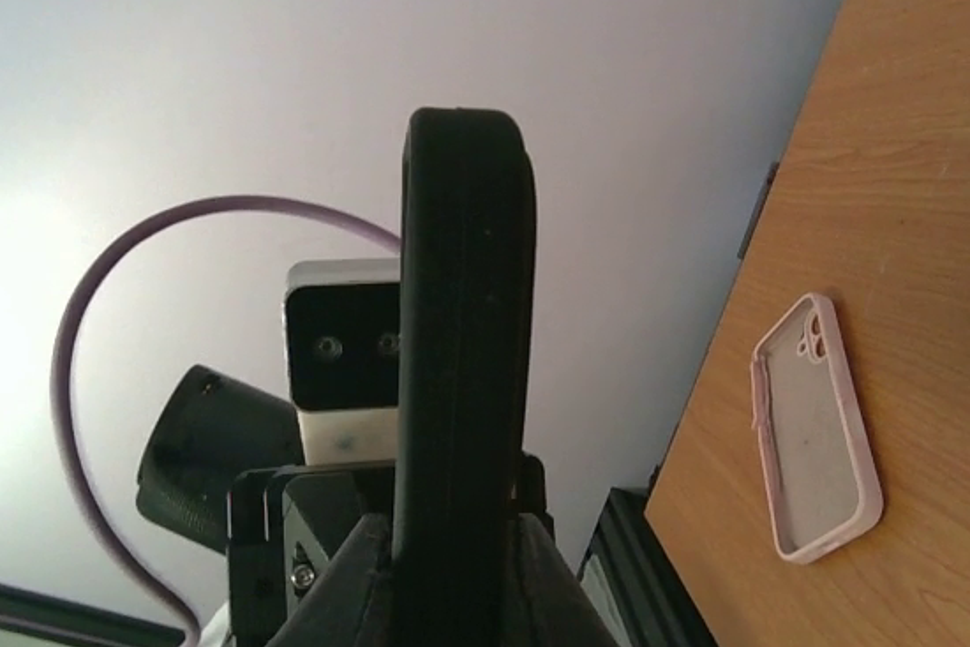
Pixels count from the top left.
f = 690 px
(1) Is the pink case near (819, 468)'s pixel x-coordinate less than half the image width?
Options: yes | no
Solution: no
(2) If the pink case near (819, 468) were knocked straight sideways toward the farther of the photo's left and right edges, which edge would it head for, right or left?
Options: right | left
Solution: left
